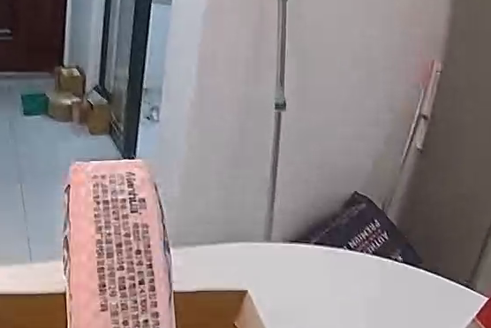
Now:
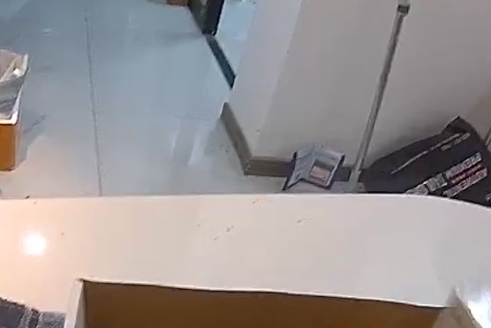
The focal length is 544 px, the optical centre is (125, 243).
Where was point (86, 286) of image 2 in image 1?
out of view
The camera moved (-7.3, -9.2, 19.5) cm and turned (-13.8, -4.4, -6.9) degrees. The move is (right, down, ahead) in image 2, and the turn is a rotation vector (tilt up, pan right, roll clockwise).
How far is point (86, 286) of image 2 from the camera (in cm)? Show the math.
In image 1: out of view, so can't triangulate
Estimated depth ≈ 24.4 cm
